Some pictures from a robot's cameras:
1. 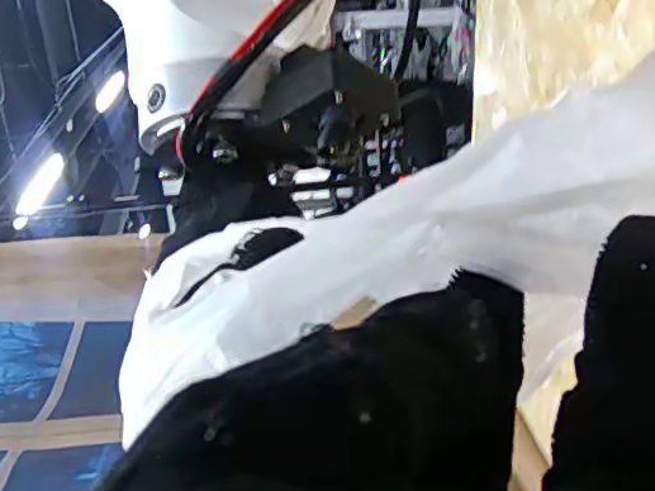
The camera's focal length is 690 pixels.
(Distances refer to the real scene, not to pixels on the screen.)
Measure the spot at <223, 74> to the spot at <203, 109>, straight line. 0.016 m.
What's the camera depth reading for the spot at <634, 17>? 0.472 m.
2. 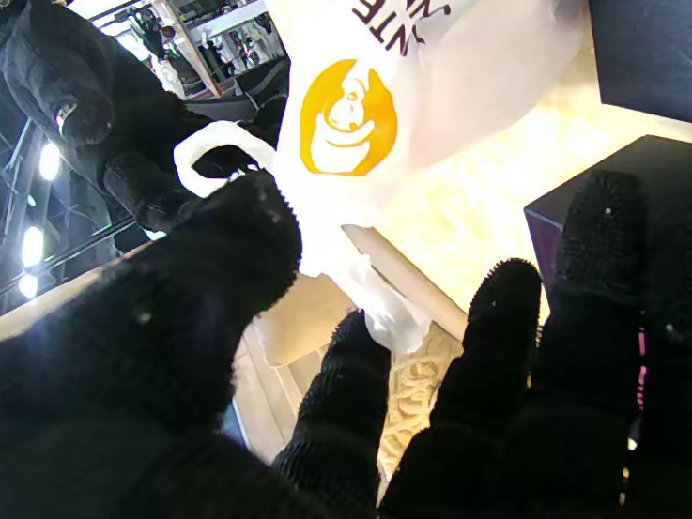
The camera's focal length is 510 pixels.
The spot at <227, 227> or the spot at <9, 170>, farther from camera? The spot at <9, 170>.
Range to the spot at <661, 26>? 0.165 m.
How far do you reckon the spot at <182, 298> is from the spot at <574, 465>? 0.070 m.
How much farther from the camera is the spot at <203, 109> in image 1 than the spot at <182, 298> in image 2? 0.206 m.
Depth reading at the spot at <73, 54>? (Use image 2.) 0.287 m.
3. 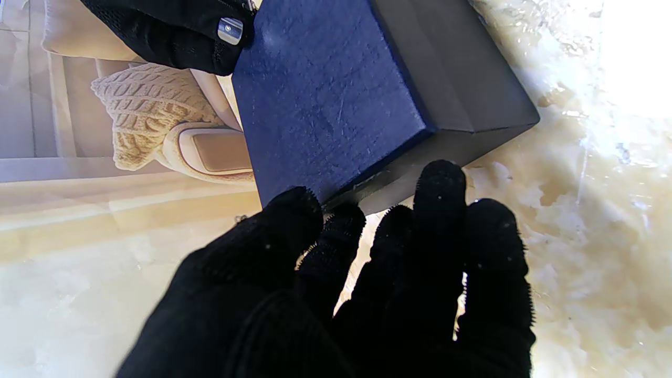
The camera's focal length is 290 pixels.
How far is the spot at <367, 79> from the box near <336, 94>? 0.020 m.
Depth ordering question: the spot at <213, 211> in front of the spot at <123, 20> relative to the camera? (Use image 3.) No.
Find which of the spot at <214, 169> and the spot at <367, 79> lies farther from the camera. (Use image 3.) The spot at <214, 169>.
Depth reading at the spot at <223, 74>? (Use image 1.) 0.273 m.
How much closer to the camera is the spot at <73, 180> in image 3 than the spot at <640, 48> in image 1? 0.112 m.
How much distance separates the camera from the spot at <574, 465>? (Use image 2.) 0.085 m.
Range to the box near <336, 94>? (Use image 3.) 0.129 m.
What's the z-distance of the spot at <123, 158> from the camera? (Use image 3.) 0.400 m.
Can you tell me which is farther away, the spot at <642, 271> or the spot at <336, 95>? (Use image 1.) The spot at <336, 95>.
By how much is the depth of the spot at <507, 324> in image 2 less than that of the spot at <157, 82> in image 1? 0.162 m.
